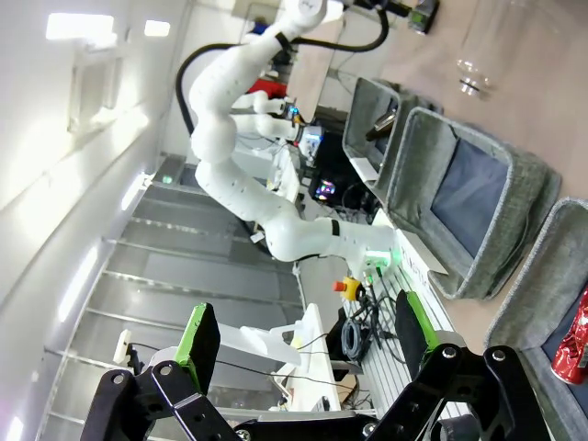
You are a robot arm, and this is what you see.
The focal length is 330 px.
(1) what depth is the point at [116, 292] at
Roughly is fine.
Solution: around 3.3m
(2) depth from camera for the point at [472, 323]
Roughly is fine.
Solution: around 0.5m
(3) Need depth of the point at [466, 409] from the camera. Roughly is fine.
Solution: around 0.6m
